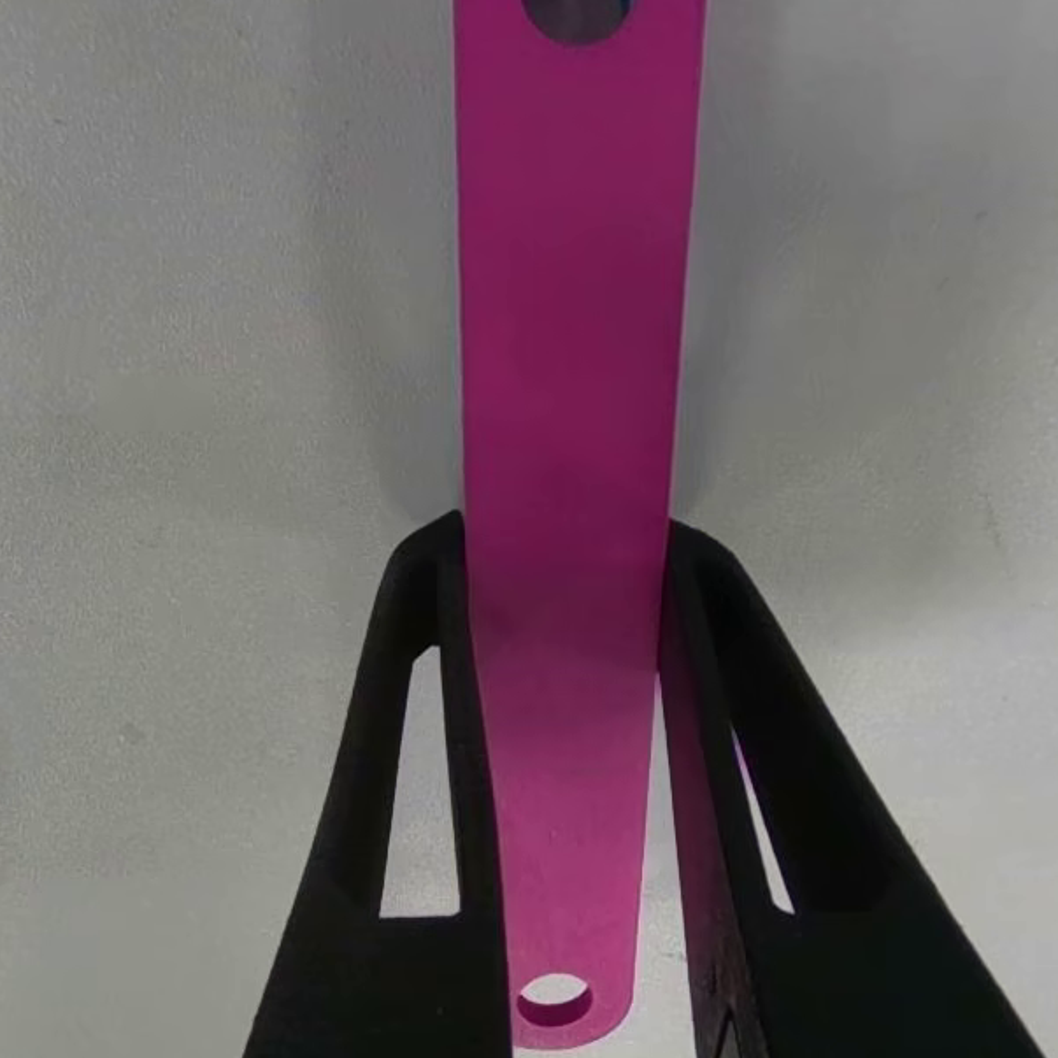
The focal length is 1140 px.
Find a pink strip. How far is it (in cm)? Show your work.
Location: (571, 421)
Edges: (465, 516), (669, 516)
Size in pixels = 669 − 465 = 204 px
Real size ≈ 1.9 cm
Distance from the camera = focal length × real size ÷ size in pixels = 1140 × 1.9 ÷ 204 = 10.6 cm
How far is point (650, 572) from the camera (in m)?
0.109
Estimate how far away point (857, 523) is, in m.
0.128
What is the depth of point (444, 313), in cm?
11.5
